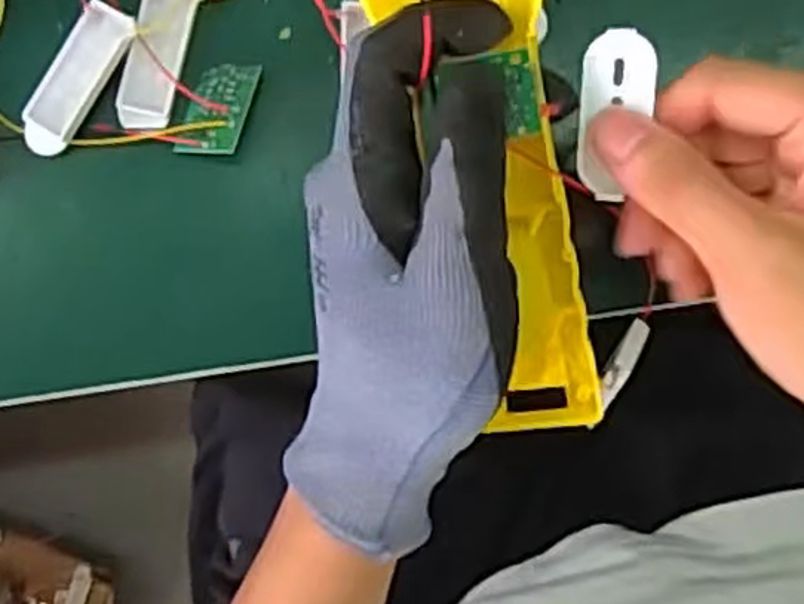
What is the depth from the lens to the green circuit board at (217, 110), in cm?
34.5
